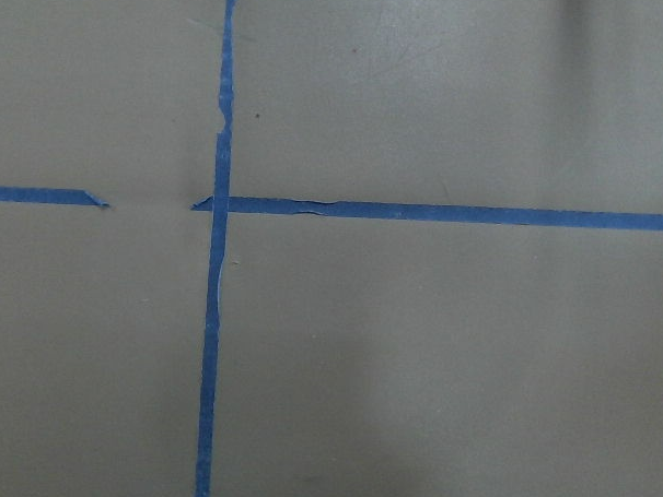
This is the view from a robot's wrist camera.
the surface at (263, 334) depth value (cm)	32
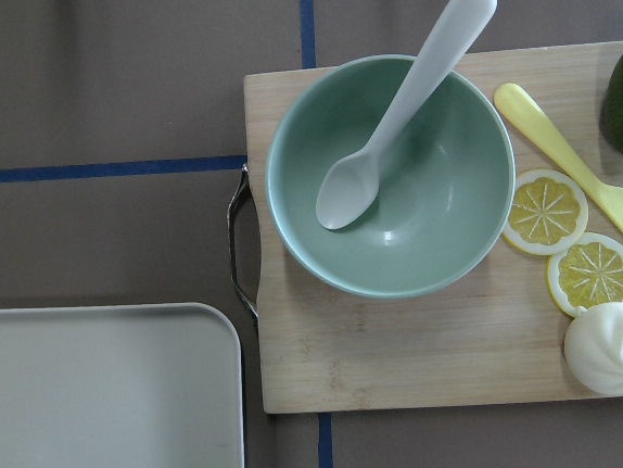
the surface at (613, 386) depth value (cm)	31
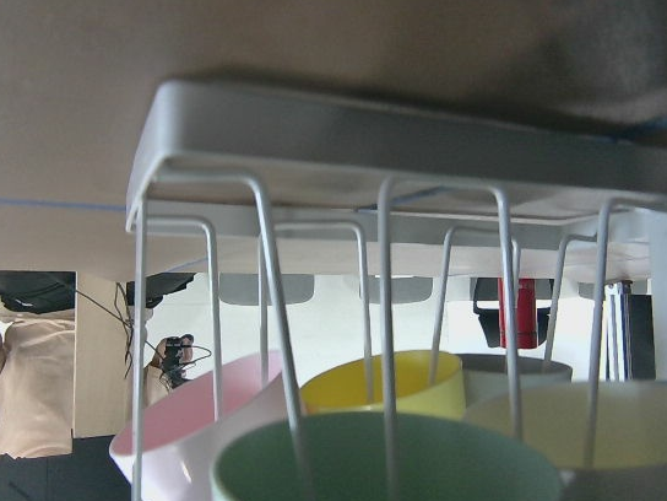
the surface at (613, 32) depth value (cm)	10
